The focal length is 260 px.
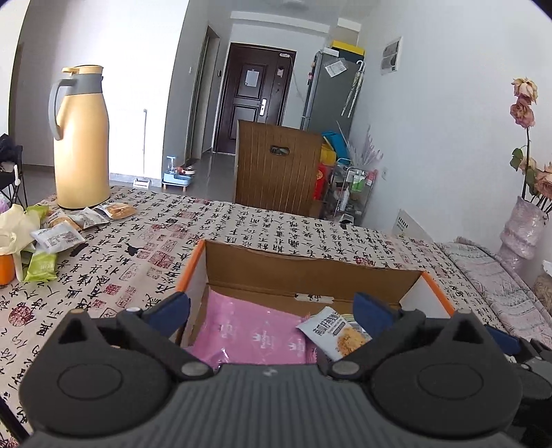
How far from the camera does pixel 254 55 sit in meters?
3.805

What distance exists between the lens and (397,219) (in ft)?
4.885

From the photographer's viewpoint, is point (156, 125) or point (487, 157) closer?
point (487, 157)

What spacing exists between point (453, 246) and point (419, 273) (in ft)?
1.401

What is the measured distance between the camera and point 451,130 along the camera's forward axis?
3.308ft

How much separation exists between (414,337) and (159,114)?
2804 millimetres

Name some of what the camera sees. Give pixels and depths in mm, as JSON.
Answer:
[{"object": "yellow thermos jug", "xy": [80, 137], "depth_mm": 394}, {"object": "pink bag", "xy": [251, 334], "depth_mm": 180}, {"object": "white snack packet", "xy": [334, 331], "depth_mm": 202}]

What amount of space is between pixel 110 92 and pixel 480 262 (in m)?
3.245

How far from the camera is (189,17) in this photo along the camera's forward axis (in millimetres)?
1936

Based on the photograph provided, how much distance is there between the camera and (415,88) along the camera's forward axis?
1359 mm

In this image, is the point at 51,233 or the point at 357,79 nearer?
the point at 51,233

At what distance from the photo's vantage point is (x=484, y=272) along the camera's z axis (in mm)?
513

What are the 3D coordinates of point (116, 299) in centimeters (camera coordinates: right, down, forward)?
(-19.5, 8.7, 27.5)

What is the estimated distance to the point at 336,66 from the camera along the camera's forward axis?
7.989 ft

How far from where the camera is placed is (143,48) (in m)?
1.924

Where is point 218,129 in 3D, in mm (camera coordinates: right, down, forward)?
(-948, -1836, 4367)

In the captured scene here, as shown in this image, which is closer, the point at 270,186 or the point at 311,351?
the point at 311,351

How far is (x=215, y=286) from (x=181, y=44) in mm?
2778
